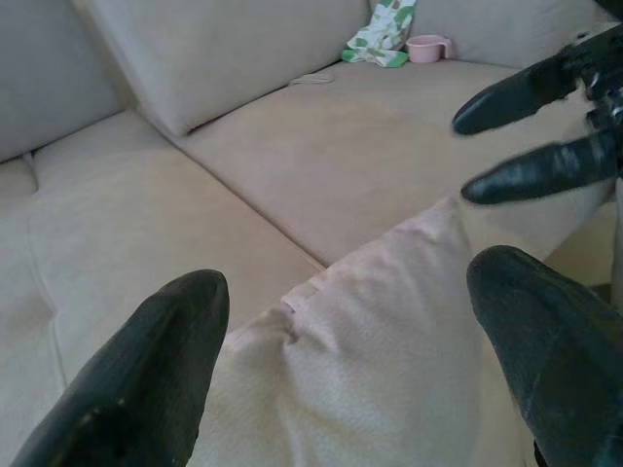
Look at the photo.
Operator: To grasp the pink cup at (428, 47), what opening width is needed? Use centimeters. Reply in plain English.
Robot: The pink cup at (428, 47) is roughly 9.2 centimeters across.
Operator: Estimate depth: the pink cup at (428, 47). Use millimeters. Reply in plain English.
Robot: The distance from the camera to the pink cup at (428, 47) is 824 millimeters.
